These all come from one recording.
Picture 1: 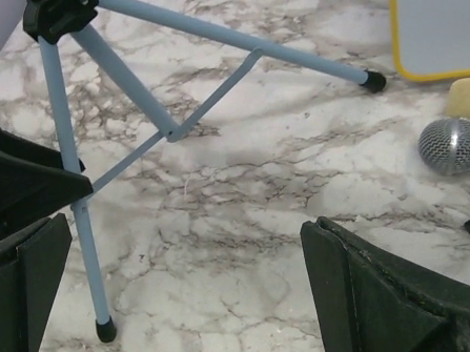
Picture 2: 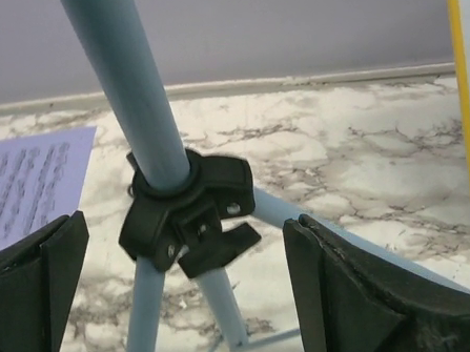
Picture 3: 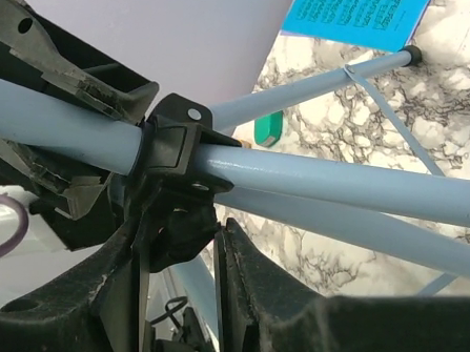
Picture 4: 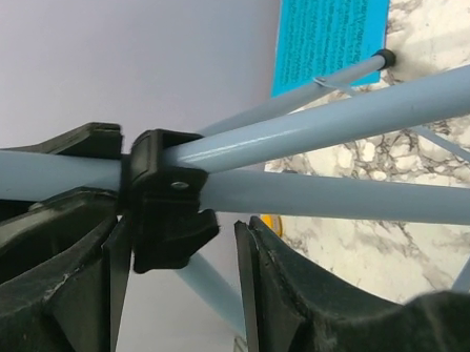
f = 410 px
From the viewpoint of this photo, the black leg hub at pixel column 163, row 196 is 148 mm away.
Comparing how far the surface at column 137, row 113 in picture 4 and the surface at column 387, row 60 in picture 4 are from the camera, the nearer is the surface at column 387, row 60 in picture 4.
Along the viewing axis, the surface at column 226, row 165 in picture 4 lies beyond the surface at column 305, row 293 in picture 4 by 64 mm.
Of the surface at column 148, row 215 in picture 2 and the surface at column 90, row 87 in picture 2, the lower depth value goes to the surface at column 148, row 215 in picture 2.
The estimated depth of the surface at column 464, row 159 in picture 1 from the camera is 351 mm.
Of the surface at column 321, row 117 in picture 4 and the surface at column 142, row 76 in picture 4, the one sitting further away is the surface at column 142, row 76 in picture 4.
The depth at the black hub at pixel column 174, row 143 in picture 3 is 143 mm.
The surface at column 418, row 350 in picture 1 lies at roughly 75 mm from the camera.
